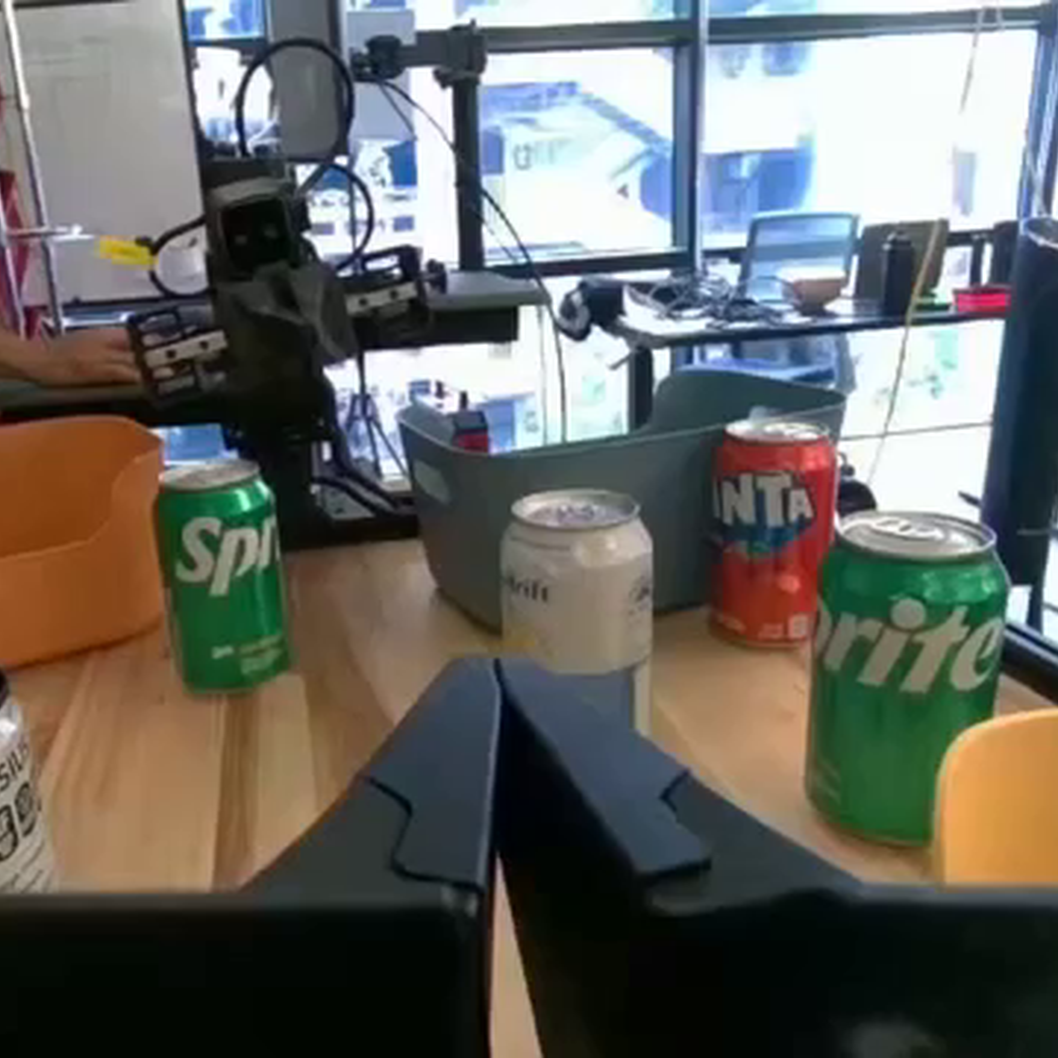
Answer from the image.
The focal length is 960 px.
What's the biggest dimension of the green can at (912, 577)? Measure in centimeters. Answer in JSON.
Answer:
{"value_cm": 12.7}
which is nearer, the green can at (912, 577) or the silver soda can at (580, 548)
Answer in JSON.
Answer:
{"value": "green can"}
what is distance between the green can at (912, 577) and the silver soda can at (580, 548)
Measure in centimeters. Answer in JSON.
Answer:
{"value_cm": 12.1}
Can you tell how far the red can at (777, 465) is from the camera? Measure in centimeters. Answer in JSON.
Answer:
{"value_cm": 50.4}
